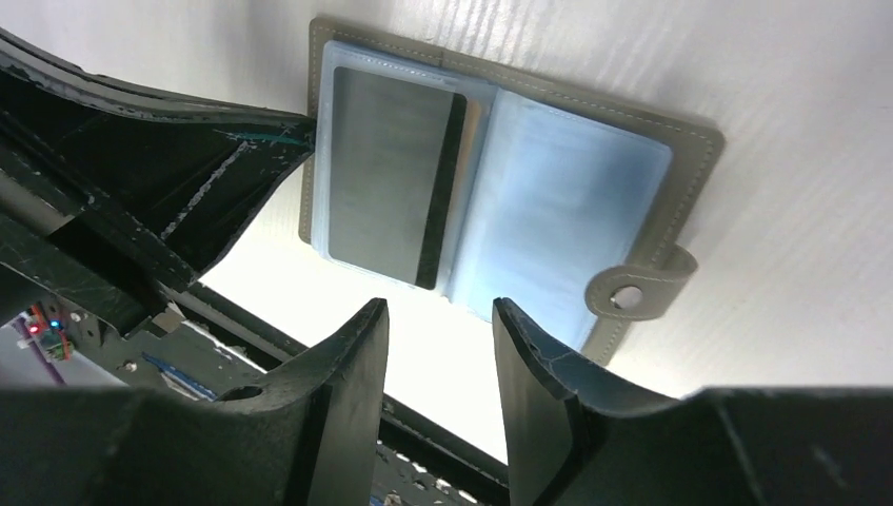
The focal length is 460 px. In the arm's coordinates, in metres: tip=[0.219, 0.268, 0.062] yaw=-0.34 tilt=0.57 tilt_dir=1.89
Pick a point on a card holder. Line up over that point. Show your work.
Card holder: pixel (500, 185)
Where the gripper would land: (487, 242)
Offset right in the image ~ 0.005 m
Offset up in the image ~ 0.026 m
Image right, in the arm's axes = (cos(yaw), sin(yaw)) = (cos(-0.34), sin(-0.34)) = (0.943, -0.333)
Image up, in the arm's axes = (-sin(yaw), cos(yaw)) = (0.333, 0.943)
Move = offset right * image right + offset up * image up = 0.005 * (0.943, -0.333) + 0.026 * (0.333, 0.943) = (0.013, 0.023) m
New position = tip + move = (0.219, 0.268) + (0.013, 0.023) = (0.232, 0.291) m
Distance to move = sqrt(0.013**2 + 0.023**2) = 0.026 m
Lined up already (within 0.02 m)? 0.026 >= 0.02, so no
